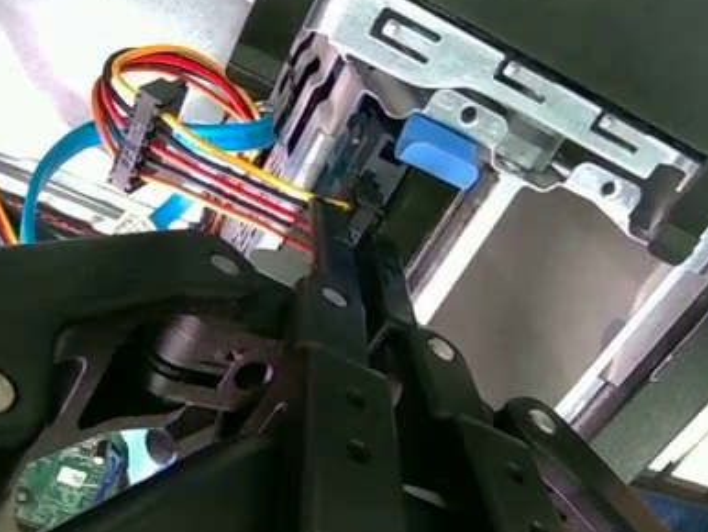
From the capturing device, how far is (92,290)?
0.304 ft

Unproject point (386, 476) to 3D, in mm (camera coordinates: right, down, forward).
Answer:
(4, 24, 84)

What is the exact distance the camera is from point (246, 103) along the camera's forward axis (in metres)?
0.20

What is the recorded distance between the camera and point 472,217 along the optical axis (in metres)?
0.16

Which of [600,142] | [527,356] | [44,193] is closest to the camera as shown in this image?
[600,142]

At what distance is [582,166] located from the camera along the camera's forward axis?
0.16 metres

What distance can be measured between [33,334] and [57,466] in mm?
315

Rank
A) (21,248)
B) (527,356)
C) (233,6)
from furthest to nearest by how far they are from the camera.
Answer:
(233,6)
(527,356)
(21,248)

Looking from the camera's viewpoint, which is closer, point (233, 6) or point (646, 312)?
point (646, 312)

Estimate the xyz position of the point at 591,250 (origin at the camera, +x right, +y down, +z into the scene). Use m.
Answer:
(0.069, -0.004, 0.220)

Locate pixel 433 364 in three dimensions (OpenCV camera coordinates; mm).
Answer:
(13, 17, 124)

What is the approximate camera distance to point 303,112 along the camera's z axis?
197 millimetres

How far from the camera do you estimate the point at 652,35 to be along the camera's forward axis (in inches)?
5.10

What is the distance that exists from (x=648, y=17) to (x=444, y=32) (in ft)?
0.11

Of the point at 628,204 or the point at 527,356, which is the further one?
the point at 527,356

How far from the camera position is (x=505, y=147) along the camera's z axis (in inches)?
6.13

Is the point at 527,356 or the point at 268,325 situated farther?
the point at 527,356

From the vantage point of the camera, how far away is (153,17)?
0.915 feet

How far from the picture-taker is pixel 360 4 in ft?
0.41

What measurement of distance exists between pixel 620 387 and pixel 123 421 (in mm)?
114

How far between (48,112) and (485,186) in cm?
20.5

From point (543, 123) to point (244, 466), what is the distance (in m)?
0.09

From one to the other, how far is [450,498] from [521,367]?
0.467 ft
